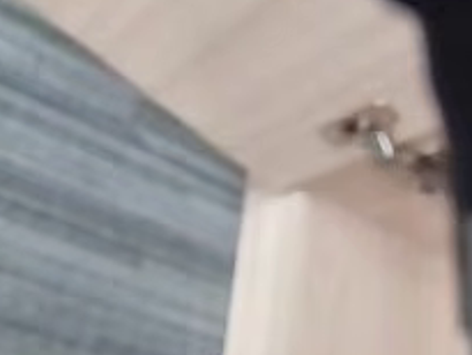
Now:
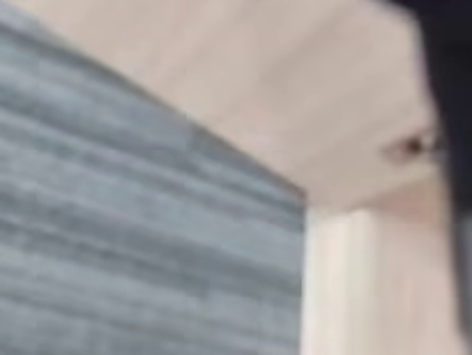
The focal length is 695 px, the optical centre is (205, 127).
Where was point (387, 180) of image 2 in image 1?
[323, 162]
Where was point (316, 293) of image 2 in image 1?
[247, 272]
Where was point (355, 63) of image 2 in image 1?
[301, 36]
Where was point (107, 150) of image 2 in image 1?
[49, 111]
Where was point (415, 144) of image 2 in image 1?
[351, 126]
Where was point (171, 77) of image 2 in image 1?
[119, 39]
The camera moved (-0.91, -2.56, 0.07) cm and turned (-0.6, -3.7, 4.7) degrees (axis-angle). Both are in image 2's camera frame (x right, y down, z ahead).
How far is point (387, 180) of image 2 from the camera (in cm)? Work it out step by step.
In image 1: (323, 162)
Lens distortion: small
Without the rotation = (323, 162) rotated by (0.6, 3.7, -4.7) degrees = (372, 143)
Parallax in y = 143 - 180 = -37 px
Pixels from centre = 143 - 127 = 16 px
Depth = (focal length * move down - pixels from centre * move ahead) / parallax = (695 * (-2.56) - 16 * 0.07) / (-37) = (-1779.2 - 1.12) / (-37) = -1780.32 / (-37) = 48.1 cm
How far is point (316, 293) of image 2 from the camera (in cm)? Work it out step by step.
In image 1: (247, 272)
Lens distortion: small
Without the rotation = (247, 272) rotated by (0.6, 3.7, -4.7) degrees = (304, 260)
Parallax in y = 260 - 293 = -33 px
Pixels from centre = 260 - 127 = 133 px
Depth = (focal length * move down - pixels from centre * move ahead) / parallax = (695 * (-2.56) - 133 * 0.07) / (-33) = (-1779.2 - 9.31) / (-33) = -1788.51 / (-33) = 54.2 cm
